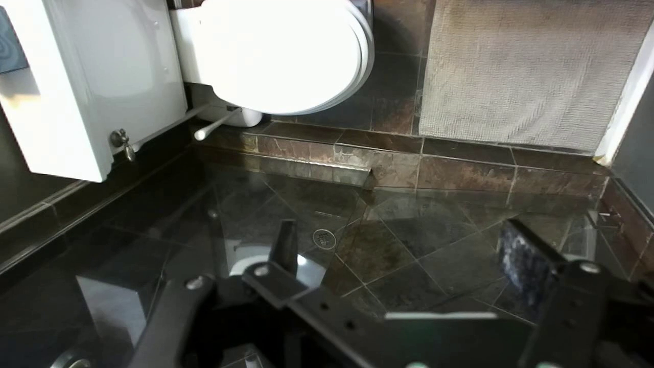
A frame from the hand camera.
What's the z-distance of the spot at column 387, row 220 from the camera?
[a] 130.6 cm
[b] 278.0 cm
a
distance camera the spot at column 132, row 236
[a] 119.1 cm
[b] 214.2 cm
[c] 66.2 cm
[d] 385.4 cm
a
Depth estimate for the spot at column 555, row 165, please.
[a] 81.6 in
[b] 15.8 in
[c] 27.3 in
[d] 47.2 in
d
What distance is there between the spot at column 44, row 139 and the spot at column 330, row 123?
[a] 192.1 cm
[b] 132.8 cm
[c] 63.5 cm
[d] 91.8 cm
d
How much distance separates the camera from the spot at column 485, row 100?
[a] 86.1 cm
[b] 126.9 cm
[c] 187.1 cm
b
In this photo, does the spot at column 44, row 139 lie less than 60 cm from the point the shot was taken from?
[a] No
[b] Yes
a
